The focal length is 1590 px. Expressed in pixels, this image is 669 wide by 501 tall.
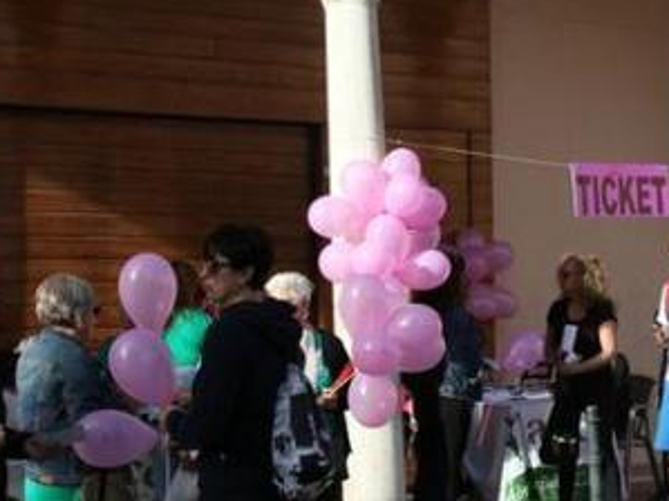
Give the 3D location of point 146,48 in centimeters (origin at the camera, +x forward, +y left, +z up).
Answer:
(1047, 120, 131)

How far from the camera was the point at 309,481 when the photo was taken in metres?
4.84

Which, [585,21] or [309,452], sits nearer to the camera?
[309,452]

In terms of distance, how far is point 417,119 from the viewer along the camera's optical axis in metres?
11.3

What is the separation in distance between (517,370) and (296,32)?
2825mm

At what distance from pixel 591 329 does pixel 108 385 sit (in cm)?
382

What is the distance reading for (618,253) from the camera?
40.5ft

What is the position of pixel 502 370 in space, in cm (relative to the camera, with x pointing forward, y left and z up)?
(1047, -111, -79)

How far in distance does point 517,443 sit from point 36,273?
3.16m

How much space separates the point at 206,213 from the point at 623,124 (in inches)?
144

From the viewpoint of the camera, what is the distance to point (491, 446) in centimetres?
993

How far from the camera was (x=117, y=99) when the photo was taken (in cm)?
1036

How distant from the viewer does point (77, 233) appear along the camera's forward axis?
1027 cm

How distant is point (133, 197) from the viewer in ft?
34.3

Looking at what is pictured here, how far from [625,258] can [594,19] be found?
190 cm

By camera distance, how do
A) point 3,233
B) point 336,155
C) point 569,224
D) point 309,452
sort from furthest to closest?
1. point 569,224
2. point 3,233
3. point 336,155
4. point 309,452

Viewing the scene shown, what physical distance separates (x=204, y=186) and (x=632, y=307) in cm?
370

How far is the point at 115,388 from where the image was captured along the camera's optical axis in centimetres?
615

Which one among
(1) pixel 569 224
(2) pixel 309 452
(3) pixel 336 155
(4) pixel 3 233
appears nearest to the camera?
(2) pixel 309 452

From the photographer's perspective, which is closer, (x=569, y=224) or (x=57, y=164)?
(x=57, y=164)

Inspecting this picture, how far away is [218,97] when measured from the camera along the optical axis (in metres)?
10.7

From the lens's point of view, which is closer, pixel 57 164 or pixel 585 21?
pixel 57 164

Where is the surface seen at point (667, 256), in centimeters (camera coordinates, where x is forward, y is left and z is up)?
(1267, -269, -5)
